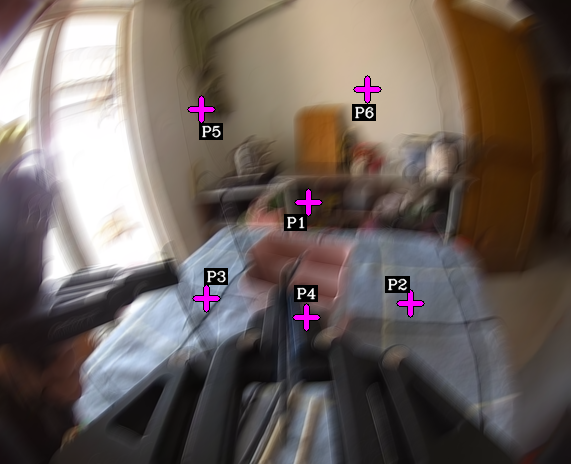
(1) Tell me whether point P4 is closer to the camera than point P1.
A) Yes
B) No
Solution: A)
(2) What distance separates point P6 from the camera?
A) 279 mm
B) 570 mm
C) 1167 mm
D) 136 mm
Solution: C)
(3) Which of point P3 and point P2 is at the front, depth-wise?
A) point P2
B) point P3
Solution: A)
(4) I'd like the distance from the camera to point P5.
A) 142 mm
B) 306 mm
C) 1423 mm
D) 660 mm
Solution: C)
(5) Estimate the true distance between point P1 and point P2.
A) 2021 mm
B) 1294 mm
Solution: B)
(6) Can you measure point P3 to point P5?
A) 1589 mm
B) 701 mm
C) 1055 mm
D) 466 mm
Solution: A)
